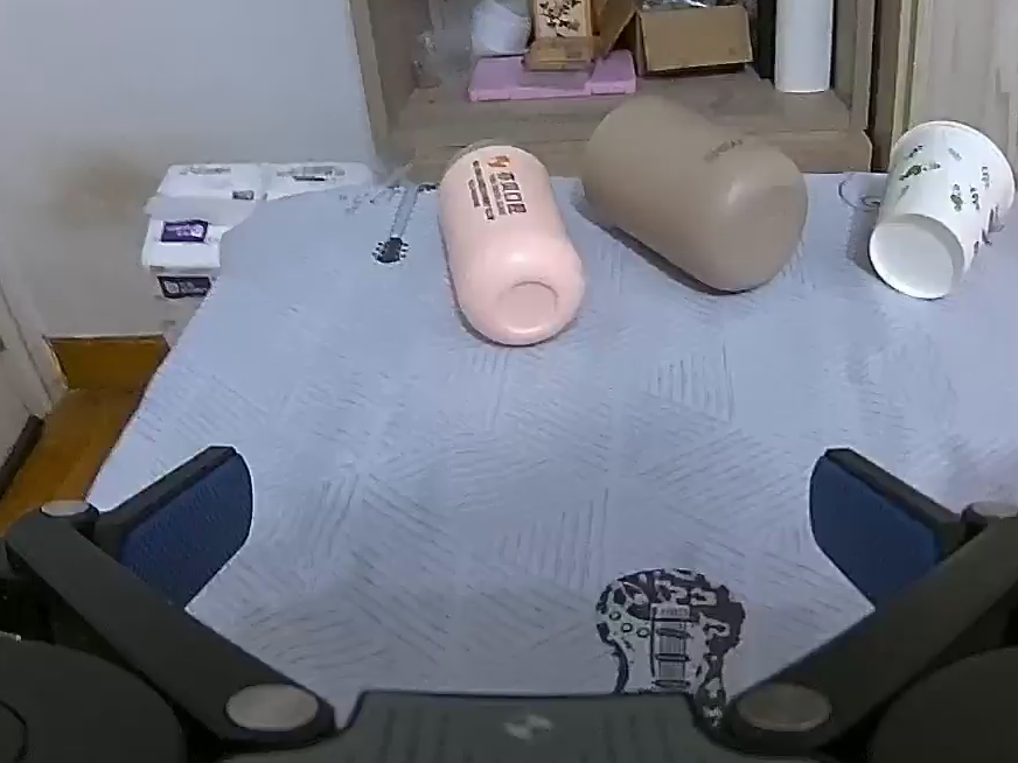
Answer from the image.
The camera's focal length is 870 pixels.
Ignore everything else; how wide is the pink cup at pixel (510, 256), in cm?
About 5.7 centimeters

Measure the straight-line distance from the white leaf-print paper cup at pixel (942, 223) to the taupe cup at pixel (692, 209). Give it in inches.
About 4.9 inches

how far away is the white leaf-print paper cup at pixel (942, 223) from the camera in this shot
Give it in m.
About 0.387 meters

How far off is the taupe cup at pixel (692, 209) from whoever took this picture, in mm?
About 411 millimeters

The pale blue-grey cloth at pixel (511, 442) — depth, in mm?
About 361 millimeters

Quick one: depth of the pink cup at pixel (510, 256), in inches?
About 15.4 inches

